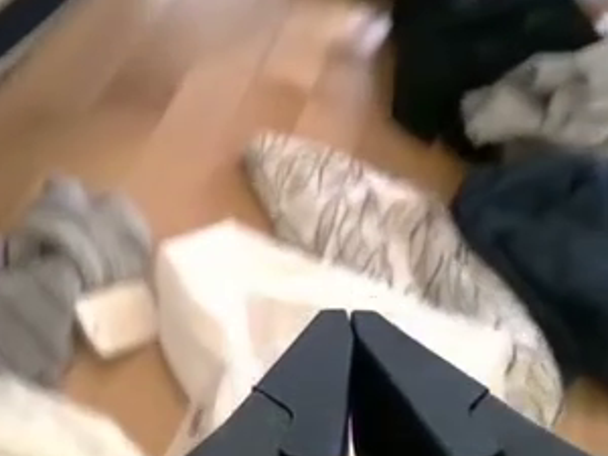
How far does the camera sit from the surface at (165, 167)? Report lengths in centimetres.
From where the picture was taken, the surface at (165, 167) is about 45.0 centimetres away.
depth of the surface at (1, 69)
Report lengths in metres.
The camera is separated from the surface at (1, 69) by 0.441 metres.
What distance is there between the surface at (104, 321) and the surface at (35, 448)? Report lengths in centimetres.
Measured point to point, the surface at (104, 321) and the surface at (35, 448) are 10.7 centimetres apart.
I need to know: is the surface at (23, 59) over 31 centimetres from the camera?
yes
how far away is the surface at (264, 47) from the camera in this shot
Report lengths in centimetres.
The z-distance from the camera to the surface at (264, 47) is 56.5 centimetres.
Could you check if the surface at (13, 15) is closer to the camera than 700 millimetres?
yes
